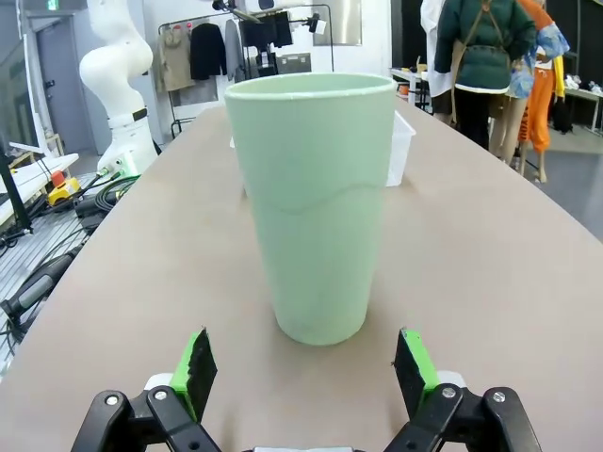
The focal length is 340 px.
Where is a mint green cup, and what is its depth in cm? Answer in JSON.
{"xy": [313, 132], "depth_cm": 13.1}
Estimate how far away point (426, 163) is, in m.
0.479
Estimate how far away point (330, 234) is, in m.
0.164
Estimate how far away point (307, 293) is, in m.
0.189
